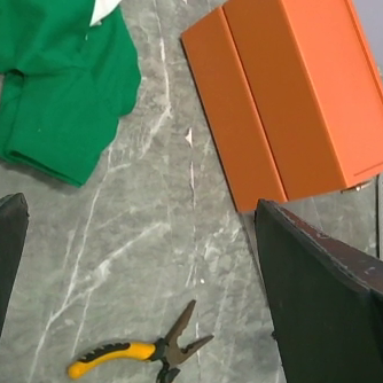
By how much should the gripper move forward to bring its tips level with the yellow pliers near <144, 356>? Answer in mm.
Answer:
32mm.
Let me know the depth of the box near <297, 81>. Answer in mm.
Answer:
446mm.
